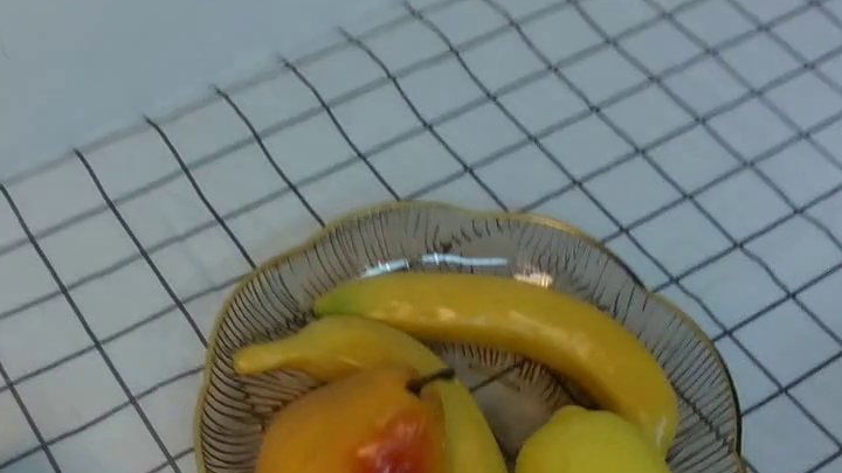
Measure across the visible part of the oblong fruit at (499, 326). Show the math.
Actual span ~ 15.6 cm
Opposite edges: (374, 276), (676, 398)
Span in pixels = sqrt((676 - 374)**2 + (398 - 276)**2) = 326 px
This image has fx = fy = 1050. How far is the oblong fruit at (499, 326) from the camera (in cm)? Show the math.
Distance = focal length * actual span / span in pixels = 1050 * 15.6 / 326 = 50.2 cm
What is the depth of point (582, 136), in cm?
64.8
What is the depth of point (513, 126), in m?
0.649
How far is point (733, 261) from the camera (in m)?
0.595
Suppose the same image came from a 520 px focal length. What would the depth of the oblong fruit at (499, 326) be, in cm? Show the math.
Distance = focal length * actual span / span in pixels = 520 * 15.6 / 326 = 24.9 cm
